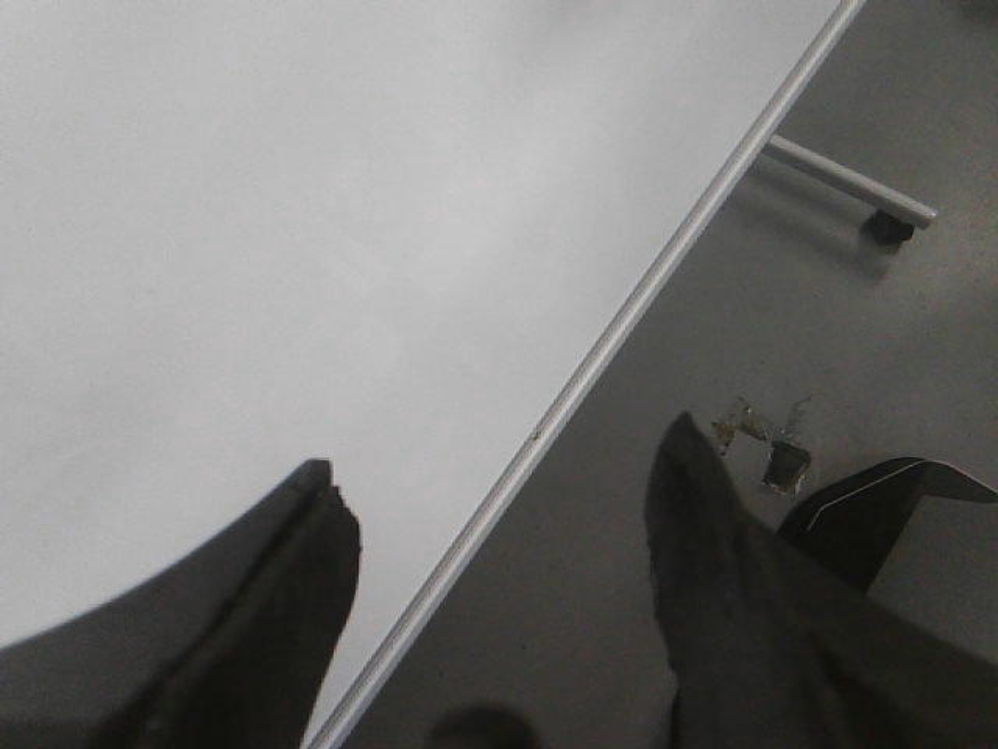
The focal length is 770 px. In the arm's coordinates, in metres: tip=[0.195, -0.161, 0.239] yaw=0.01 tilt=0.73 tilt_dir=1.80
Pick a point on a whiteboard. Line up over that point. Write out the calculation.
Whiteboard: at (359, 234)
Spot straight below the gripper: (613, 622)
Gap right in the image ≈ -0.088 m
Gap up in the image ≈ 0.146 m
Image right, in the arm's axes = (cos(yaw), sin(yaw)) = (cos(0.01), sin(0.01)) = (1.000, 0.010)
Image up, in the arm's axes = (-sin(yaw), cos(yaw)) = (-0.010, 1.000)
Move = gap right × image right + gap up × image up = -0.088 × (1.000, 0.010) + 0.146 × (-0.010, 1.000) = (-0.089, 0.145) m
Goal = tip + move = (0.195, -0.161) + (-0.089, 0.145) = (0.106, -0.016) m
Length of the move = √((-0.089)² + 0.145²) = 0.170 m
Already lined up (within 0.02 m)? 0.170 ≥ 0.02, so no
